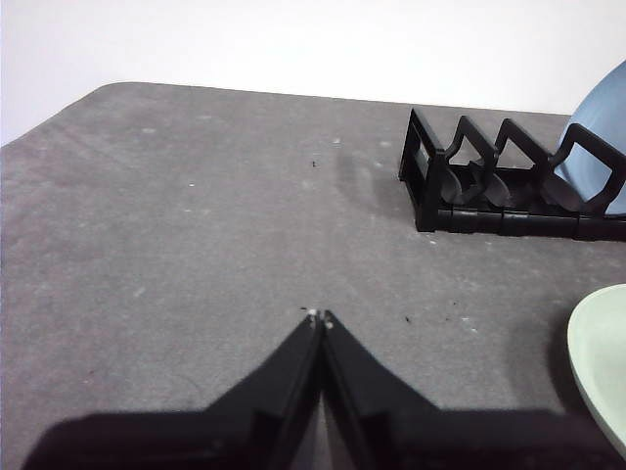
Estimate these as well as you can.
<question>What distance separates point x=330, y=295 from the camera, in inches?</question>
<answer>12.7</answer>
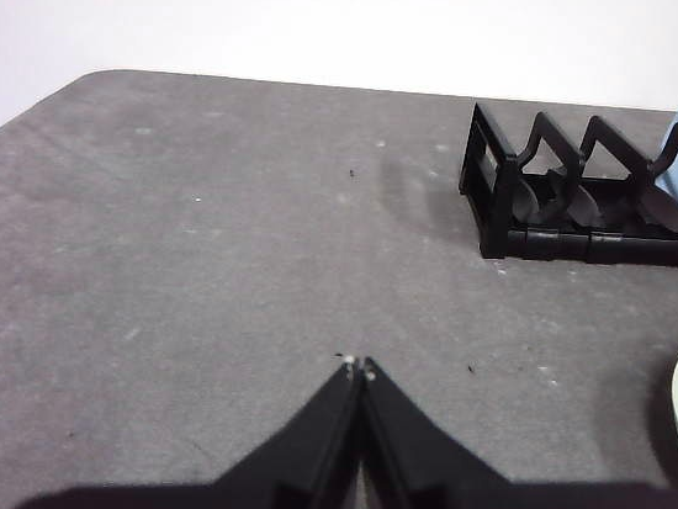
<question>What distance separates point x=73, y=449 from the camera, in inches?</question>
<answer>9.8</answer>
